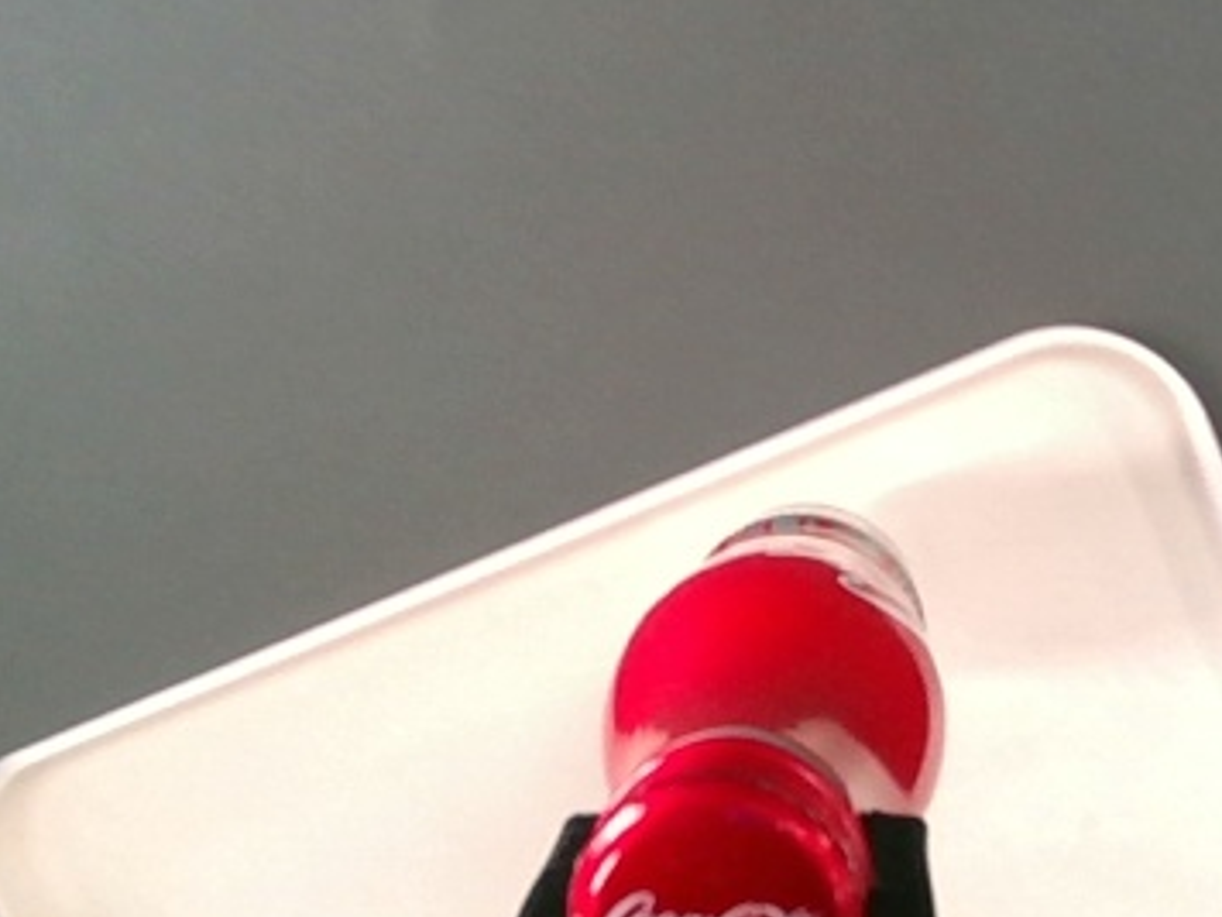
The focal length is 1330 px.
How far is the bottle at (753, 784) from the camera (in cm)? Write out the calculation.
Actual span ≈ 3.7 cm
Edge pixels: (605, 754), (877, 810)
Apparent span = √((877 - 605)² + (810 - 754)²) = 278 px
Depth = focal length × actual span / apparent span = 1330 × 3.7 / 278 = 17.7 cm
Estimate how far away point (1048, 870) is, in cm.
36.3
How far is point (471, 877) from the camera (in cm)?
38.3
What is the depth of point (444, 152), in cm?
34.3
